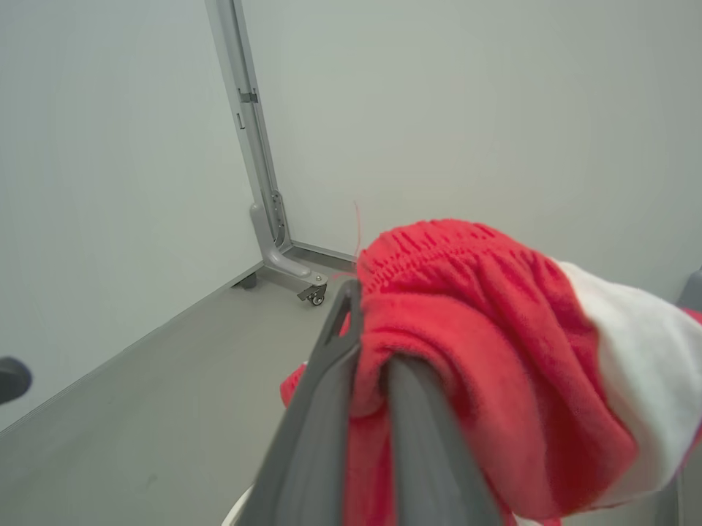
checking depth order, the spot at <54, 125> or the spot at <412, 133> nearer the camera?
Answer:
Looks like the spot at <54, 125>.
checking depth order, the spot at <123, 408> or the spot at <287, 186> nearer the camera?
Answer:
Looks like the spot at <123, 408>.
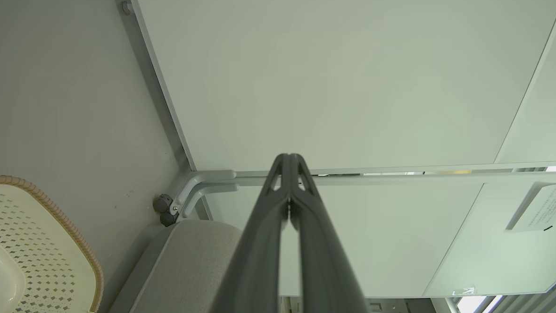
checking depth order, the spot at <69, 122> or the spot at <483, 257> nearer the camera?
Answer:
Looks like the spot at <69, 122>.
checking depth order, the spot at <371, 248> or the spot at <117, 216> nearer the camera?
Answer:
Looks like the spot at <117, 216>.
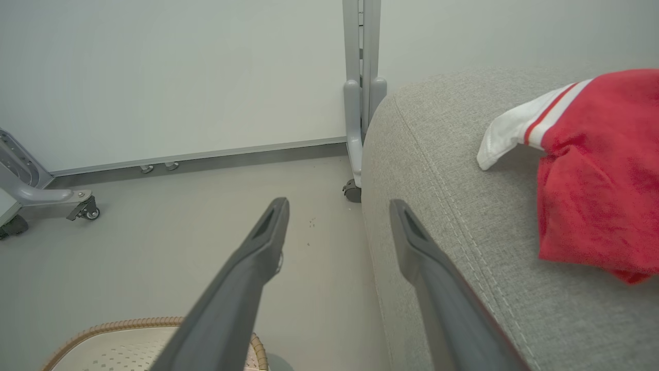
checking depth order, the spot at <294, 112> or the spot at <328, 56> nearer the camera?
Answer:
Looks like the spot at <328, 56>.
